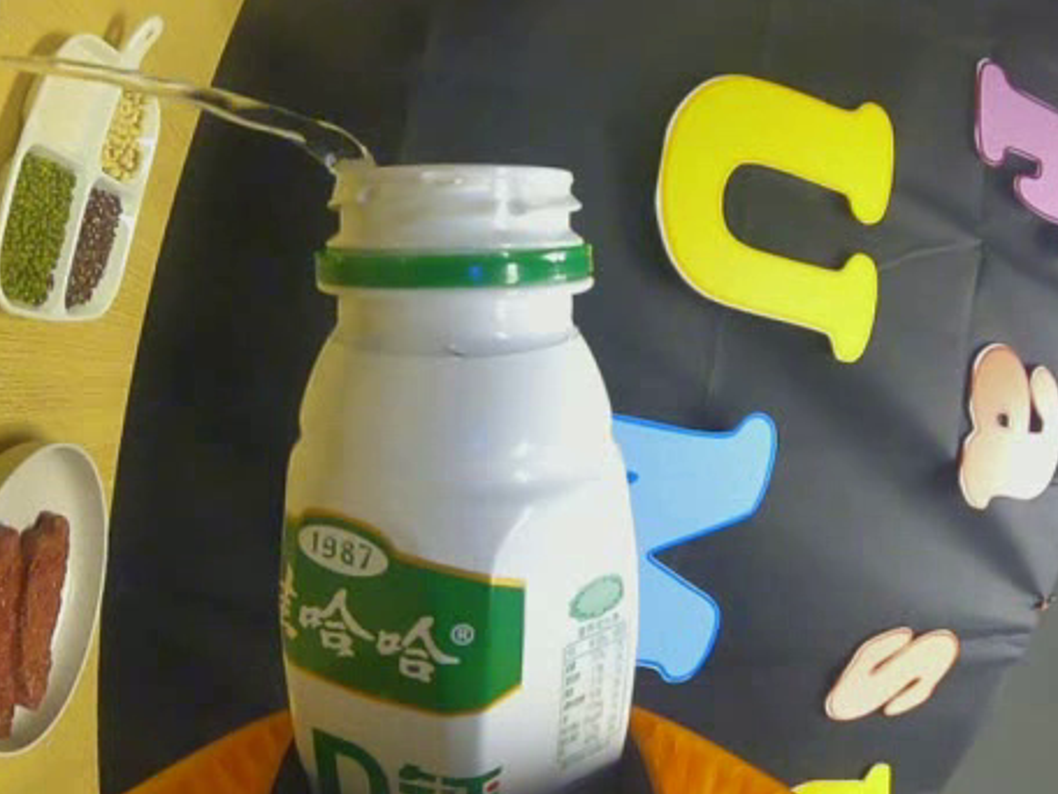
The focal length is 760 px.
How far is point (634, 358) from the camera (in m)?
0.838
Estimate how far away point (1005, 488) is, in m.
0.959
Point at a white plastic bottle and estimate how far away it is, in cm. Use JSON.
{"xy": [460, 565], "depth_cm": 9.2}
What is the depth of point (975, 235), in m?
0.907
